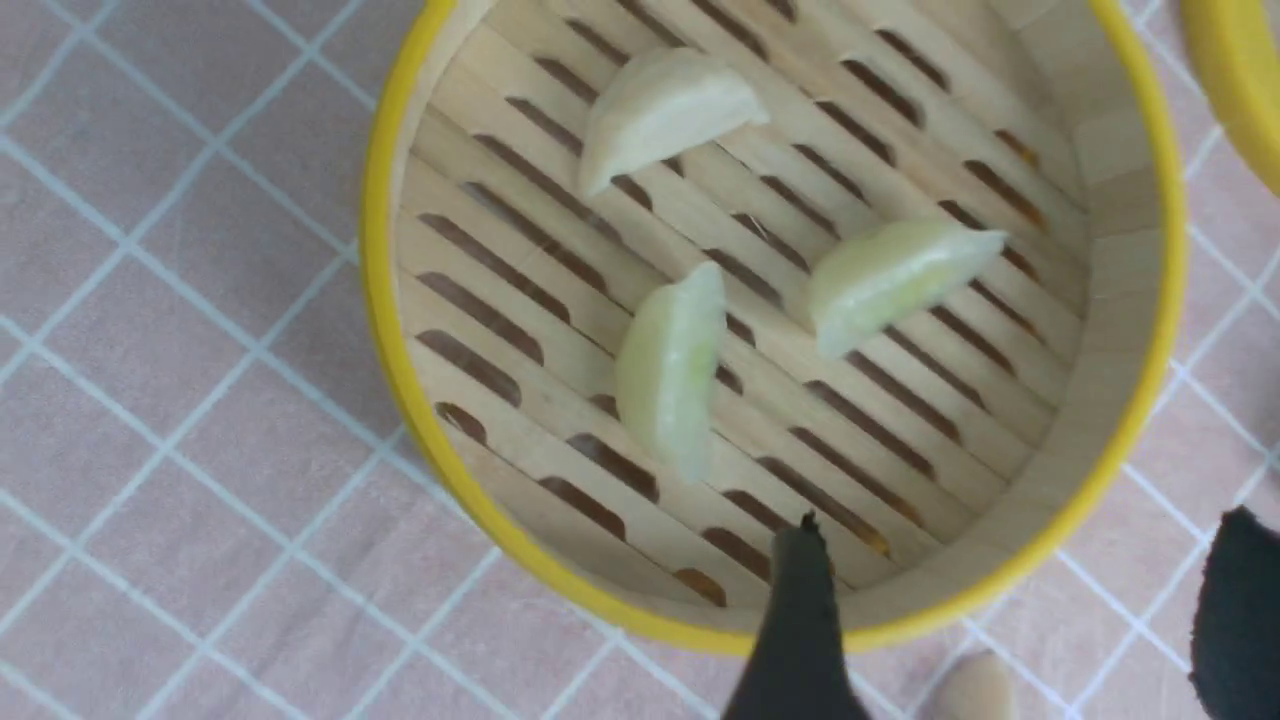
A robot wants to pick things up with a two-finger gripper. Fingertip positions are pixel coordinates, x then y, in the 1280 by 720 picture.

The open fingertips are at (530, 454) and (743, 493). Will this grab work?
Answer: No

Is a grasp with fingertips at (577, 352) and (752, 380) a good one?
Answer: Yes

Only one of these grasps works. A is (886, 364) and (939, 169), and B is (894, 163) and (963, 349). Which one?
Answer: B

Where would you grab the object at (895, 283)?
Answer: [[849, 196], [921, 351]]

